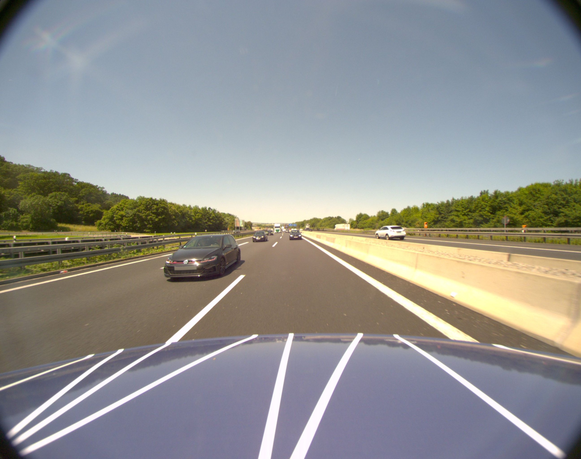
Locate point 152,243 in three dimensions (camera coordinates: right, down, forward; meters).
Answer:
(-11.58, 0.94, 16.99)

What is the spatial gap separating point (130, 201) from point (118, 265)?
247ft

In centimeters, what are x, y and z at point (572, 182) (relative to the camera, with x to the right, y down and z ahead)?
(6124, -1066, 4445)

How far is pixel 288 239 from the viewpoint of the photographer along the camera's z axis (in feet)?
102

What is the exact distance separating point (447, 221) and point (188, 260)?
263 ft

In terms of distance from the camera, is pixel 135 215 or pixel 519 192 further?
pixel 135 215

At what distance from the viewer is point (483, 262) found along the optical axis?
6.18 meters

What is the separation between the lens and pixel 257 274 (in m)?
7.67

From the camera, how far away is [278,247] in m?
18.2

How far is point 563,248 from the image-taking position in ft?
40.3

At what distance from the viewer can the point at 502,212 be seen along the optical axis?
51482 millimetres

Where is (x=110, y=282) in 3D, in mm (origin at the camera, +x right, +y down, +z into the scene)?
(-6398, 1785, 7221)

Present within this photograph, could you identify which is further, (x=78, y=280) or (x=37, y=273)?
(x=37, y=273)

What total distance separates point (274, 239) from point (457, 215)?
6379cm

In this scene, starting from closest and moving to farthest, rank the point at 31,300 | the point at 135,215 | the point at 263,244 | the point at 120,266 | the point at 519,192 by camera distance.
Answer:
the point at 31,300
the point at 120,266
the point at 263,244
the point at 519,192
the point at 135,215

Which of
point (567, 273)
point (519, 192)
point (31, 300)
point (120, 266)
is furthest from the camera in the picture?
point (519, 192)

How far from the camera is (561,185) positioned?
1802 inches

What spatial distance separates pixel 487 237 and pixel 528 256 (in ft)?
47.8

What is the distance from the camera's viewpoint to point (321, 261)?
10.2m

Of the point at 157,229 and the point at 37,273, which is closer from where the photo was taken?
the point at 37,273

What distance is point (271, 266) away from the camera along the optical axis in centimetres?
935

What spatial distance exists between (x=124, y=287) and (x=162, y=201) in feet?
268

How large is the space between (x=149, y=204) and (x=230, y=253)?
7684cm
